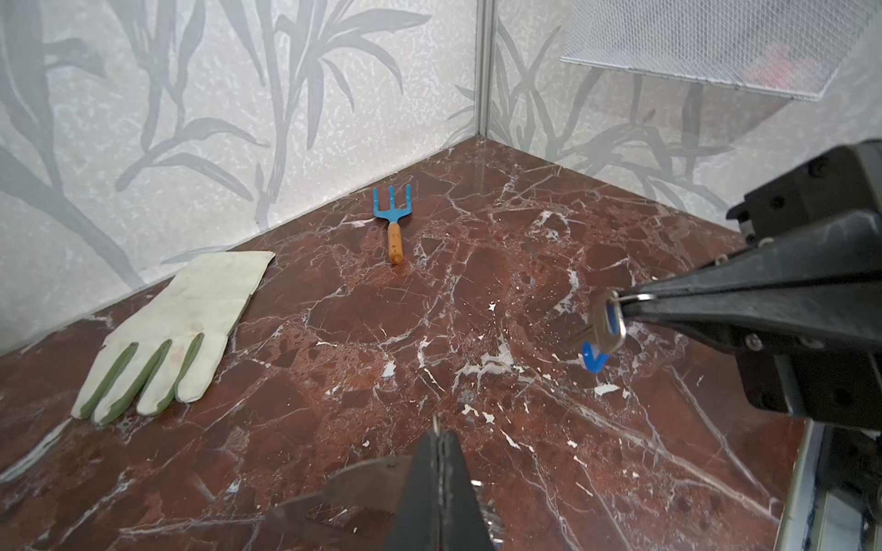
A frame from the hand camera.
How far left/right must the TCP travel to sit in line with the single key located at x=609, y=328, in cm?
Right 7.4cm.
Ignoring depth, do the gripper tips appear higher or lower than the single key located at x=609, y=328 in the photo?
Lower.
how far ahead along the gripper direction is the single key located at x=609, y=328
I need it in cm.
4.8cm.
